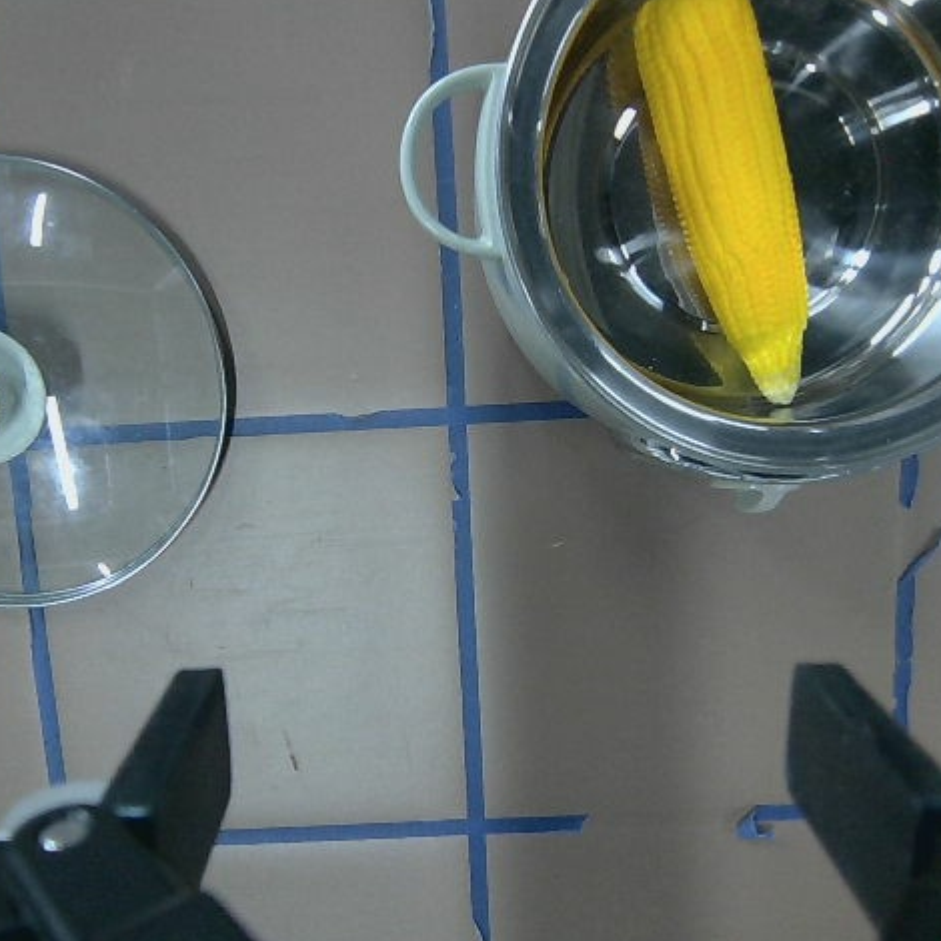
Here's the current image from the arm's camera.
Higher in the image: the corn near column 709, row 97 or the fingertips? the corn near column 709, row 97
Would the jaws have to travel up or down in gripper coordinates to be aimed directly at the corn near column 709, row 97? up
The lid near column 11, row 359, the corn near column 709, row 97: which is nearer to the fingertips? corn
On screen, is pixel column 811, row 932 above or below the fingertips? below
